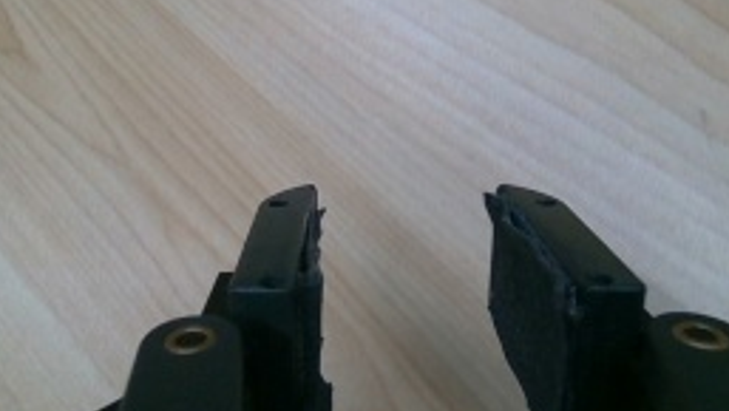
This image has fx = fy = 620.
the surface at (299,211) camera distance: 9.5 cm.
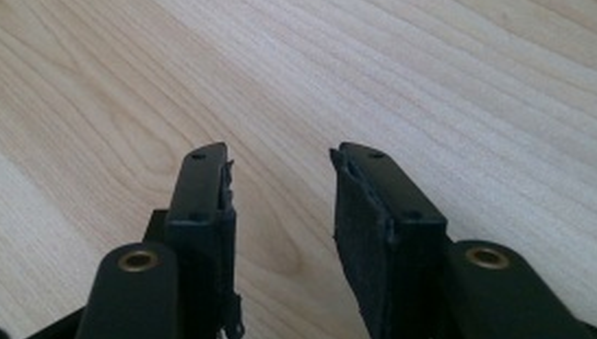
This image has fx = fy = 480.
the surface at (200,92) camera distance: 15.5 cm.
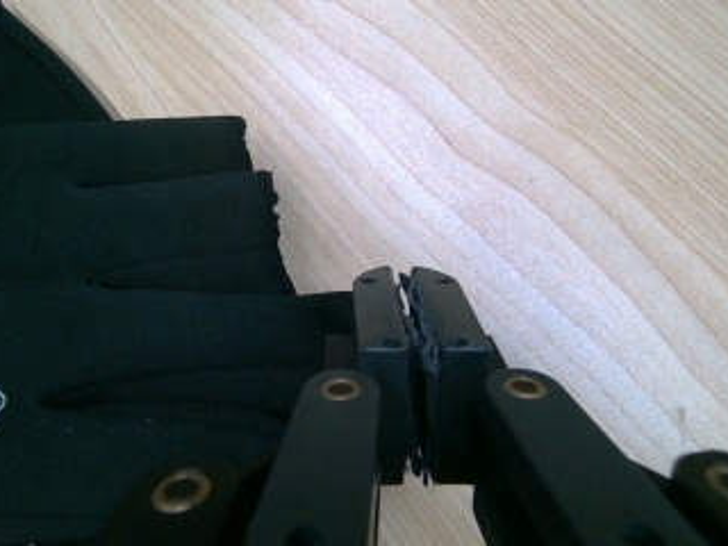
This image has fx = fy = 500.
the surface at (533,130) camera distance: 15.4 cm.
